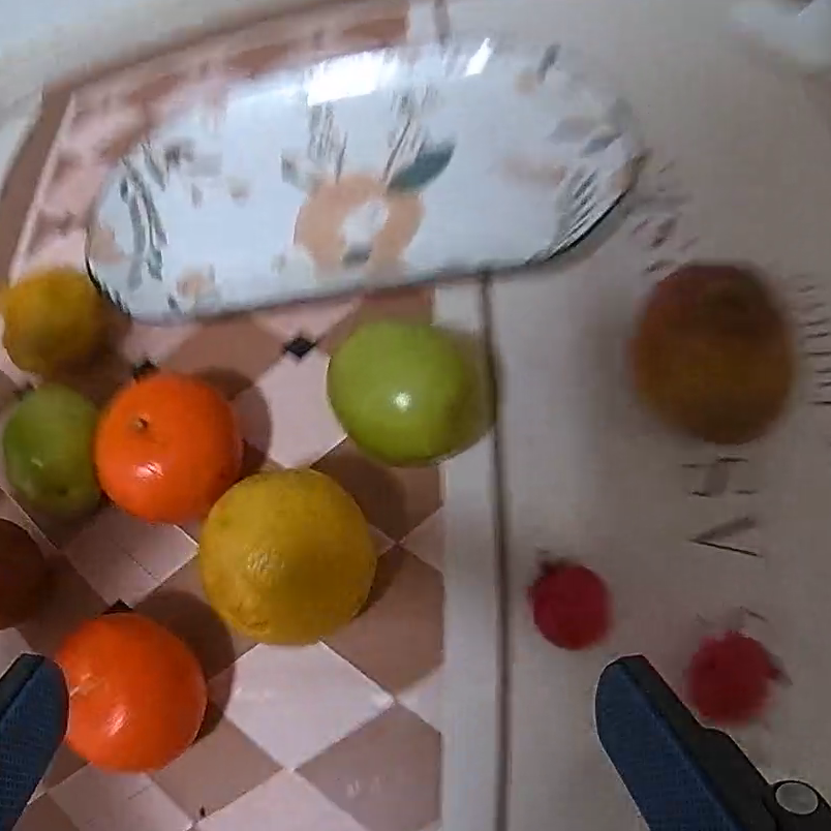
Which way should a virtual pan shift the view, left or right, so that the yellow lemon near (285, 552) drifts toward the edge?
right

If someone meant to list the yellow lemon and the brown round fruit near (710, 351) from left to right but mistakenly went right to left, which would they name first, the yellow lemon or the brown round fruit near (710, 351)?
the brown round fruit

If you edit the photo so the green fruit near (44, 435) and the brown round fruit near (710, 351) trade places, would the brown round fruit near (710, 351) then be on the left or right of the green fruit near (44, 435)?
left

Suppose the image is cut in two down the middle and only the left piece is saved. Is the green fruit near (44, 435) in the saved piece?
yes

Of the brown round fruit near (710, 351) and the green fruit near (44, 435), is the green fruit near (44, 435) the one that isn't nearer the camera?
yes

